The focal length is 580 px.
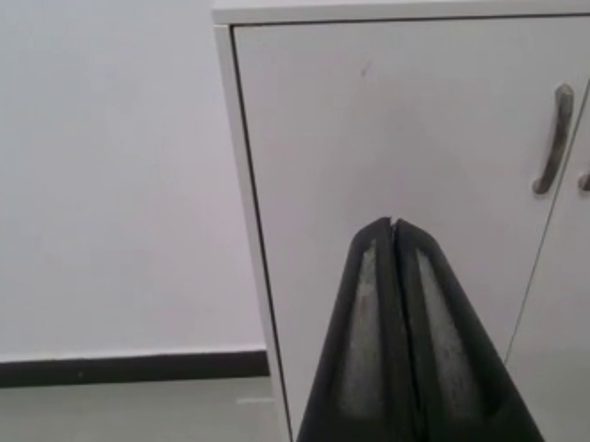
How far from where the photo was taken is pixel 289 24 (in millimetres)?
353

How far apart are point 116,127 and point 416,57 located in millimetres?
444

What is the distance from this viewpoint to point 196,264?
2.799 ft

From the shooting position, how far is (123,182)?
76.1cm

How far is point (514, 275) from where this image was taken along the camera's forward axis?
502 mm

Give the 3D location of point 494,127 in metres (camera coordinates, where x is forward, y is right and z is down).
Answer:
(0.402, 0.140, -0.065)

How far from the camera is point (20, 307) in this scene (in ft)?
2.985

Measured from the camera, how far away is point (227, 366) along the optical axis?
0.990 m

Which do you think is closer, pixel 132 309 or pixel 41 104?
pixel 41 104

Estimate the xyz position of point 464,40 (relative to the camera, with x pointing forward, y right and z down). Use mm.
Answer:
(361, 105, -111)

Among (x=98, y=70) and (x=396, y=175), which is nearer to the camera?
(x=396, y=175)

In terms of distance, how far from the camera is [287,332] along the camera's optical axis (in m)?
0.536

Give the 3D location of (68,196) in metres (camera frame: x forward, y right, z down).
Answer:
(0.778, -0.287, -0.029)

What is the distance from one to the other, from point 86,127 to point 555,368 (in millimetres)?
594

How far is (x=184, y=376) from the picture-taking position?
3.301 feet

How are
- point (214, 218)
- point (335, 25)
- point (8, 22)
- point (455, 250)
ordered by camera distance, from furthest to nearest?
point (214, 218) > point (8, 22) > point (455, 250) > point (335, 25)

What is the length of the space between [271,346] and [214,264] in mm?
326

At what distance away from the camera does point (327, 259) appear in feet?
1.566

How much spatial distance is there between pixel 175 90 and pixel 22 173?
23.3 cm

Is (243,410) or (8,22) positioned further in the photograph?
(243,410)

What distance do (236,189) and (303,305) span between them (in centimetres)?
28.9

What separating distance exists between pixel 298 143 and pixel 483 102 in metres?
0.128

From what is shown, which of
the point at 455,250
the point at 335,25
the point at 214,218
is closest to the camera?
the point at 335,25
